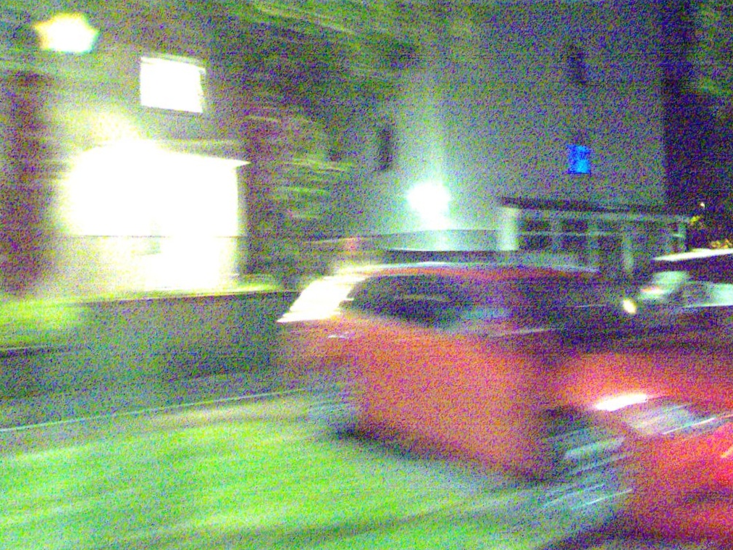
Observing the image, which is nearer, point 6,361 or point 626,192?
point 6,361

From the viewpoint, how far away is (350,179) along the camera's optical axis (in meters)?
22.0

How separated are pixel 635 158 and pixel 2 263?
1894 cm

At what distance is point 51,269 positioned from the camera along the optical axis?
528 inches

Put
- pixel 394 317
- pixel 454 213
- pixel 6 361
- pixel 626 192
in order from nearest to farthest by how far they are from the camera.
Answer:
pixel 394 317 < pixel 6 361 < pixel 454 213 < pixel 626 192

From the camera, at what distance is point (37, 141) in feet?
39.5

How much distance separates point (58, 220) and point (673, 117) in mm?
24205

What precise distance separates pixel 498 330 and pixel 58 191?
442 inches

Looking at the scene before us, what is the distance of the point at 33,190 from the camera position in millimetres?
11712

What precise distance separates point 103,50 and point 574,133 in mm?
20141

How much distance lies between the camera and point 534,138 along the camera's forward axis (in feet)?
66.9

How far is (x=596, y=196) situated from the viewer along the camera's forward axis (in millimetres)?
22007

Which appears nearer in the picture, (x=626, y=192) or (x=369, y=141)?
(x=369, y=141)

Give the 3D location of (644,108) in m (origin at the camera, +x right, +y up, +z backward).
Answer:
(9.57, 5.50, -23.56)

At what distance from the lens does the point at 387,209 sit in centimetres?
2048

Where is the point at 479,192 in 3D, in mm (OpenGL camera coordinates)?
(3108, 2157, -19202)

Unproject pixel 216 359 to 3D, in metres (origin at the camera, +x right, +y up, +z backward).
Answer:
(-2.00, -1.10, -10.18)

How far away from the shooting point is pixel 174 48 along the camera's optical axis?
383cm

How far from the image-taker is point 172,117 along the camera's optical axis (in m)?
14.6

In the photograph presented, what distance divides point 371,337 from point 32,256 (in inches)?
313

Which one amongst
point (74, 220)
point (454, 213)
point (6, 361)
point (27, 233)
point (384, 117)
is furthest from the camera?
point (384, 117)

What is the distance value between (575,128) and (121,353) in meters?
16.3

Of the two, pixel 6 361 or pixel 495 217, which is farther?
pixel 495 217
